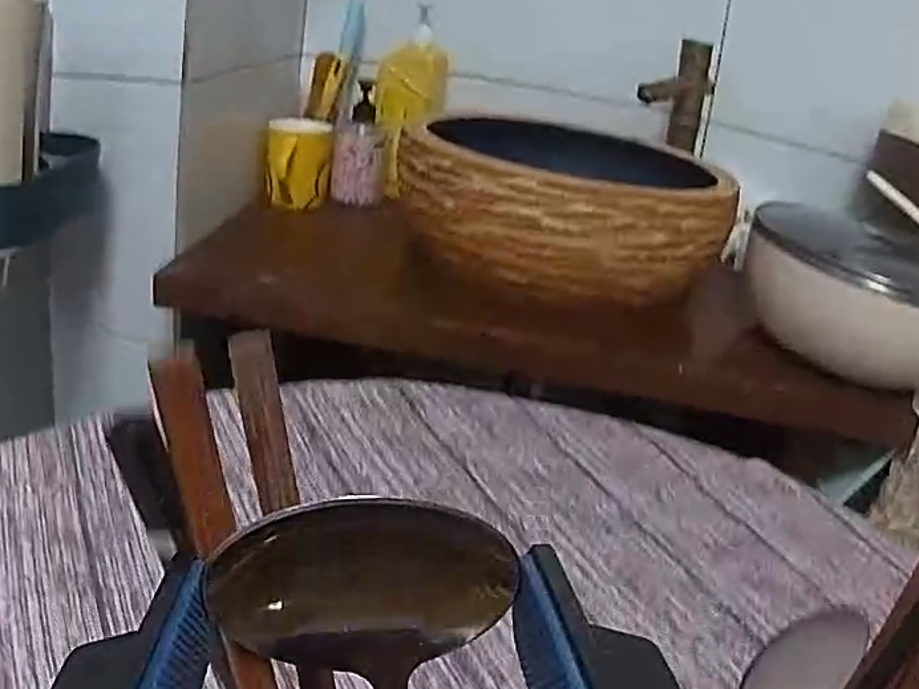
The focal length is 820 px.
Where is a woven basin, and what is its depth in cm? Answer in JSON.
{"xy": [526, 207], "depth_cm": 72.7}
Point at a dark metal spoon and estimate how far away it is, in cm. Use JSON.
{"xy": [371, 591], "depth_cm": 11.4}
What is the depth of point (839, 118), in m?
0.988
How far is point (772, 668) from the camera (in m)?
0.159
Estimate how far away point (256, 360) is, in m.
0.144
